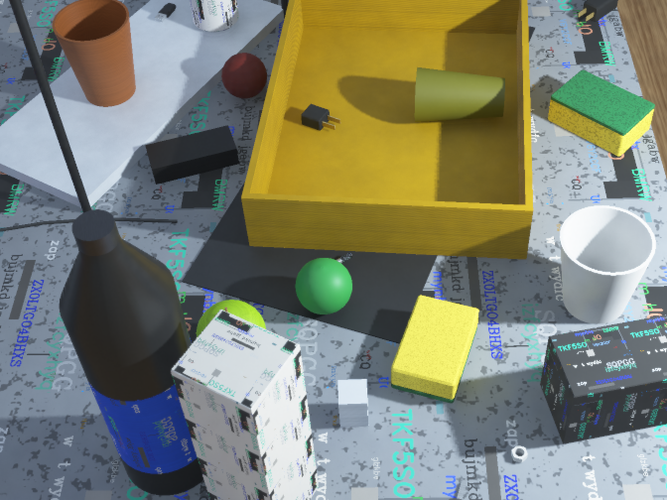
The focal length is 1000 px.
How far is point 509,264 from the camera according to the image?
106.0cm

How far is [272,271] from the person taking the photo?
1.069 metres

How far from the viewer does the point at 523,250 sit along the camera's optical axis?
3.448ft

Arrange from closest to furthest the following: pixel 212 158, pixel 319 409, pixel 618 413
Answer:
pixel 618 413, pixel 319 409, pixel 212 158

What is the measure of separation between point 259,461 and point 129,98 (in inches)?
25.07

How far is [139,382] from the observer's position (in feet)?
2.523

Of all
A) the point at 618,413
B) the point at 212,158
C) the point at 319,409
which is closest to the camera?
the point at 618,413

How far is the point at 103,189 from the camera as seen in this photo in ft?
3.808

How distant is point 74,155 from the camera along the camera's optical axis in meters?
1.188

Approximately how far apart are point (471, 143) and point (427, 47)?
7.61 inches

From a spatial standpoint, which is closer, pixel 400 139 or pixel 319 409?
pixel 319 409

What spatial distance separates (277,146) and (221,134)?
0.221 ft

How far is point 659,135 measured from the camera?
2366 mm

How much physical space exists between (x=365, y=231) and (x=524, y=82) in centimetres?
26.5

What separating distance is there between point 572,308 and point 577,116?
27.5cm

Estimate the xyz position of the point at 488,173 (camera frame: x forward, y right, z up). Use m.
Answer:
(1.147, 0.179, 0.089)

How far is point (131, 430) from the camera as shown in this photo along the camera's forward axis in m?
0.819

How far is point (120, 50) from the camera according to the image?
1187mm

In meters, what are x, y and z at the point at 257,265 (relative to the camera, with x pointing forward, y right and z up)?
(1.076, -0.082, -0.017)

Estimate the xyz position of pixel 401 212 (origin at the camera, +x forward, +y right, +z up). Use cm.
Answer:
(102.9, 7.0, 3.8)

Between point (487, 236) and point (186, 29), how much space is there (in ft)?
1.798
